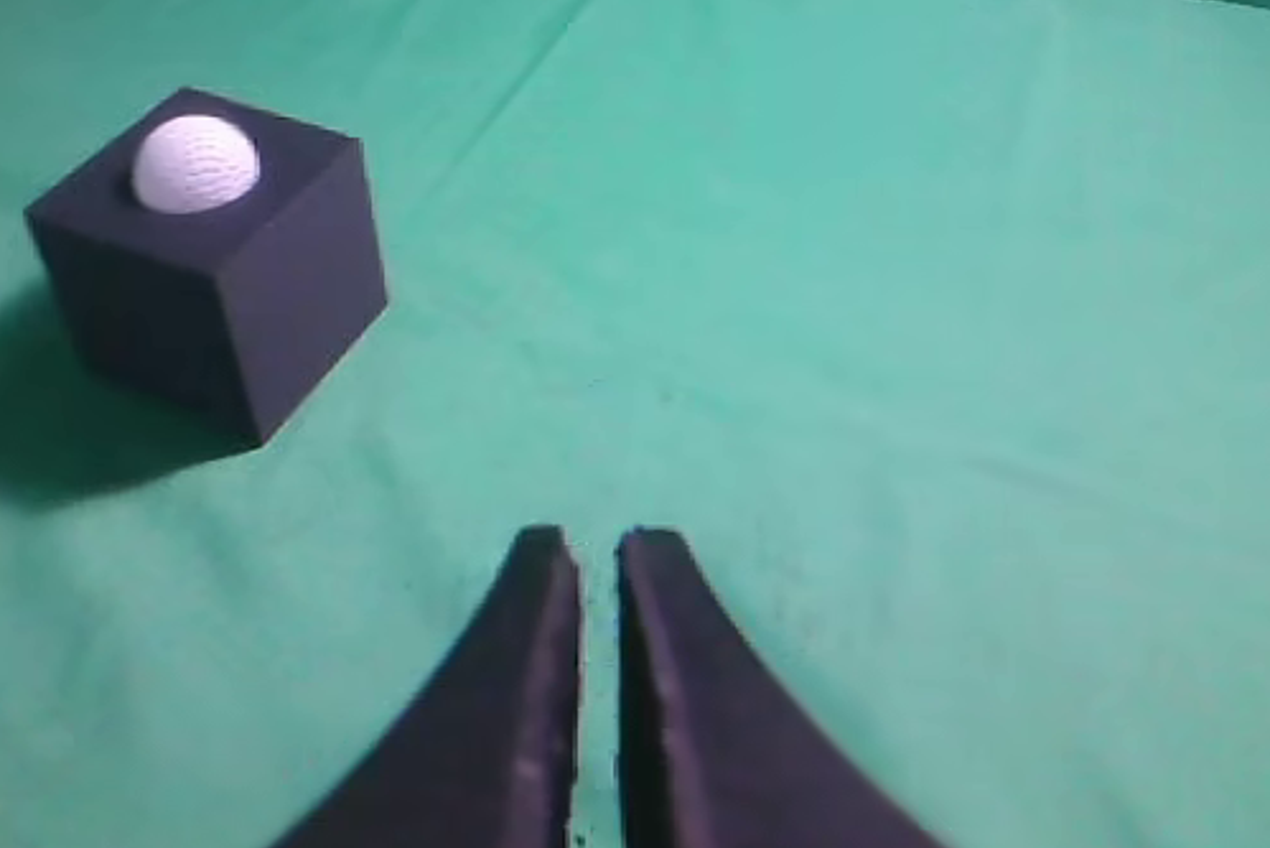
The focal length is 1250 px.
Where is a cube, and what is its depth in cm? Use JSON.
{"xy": [217, 268], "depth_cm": 39.4}
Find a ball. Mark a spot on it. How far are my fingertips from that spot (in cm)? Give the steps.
Where the fingertips would meet: pixel (586, 516), depth: about 12.1 cm
Ball: pixel (194, 164), depth: about 41.7 cm
Ahead = object depth - fingertip depth = 41.7 - 12.1 = 29.6 cm
Right of the fingertips: about -13.3 cm
Down from the fingertips: about -5.5 cm
Straight-line distance = sqrt(ahead^2 + right^2 + down^2) = sqrt(29.6^2 + (-13.3)^2 + (-5.5)^2) = 32.9 cm
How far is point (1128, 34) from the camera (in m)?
0.64
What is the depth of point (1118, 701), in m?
0.37
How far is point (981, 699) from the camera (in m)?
0.37
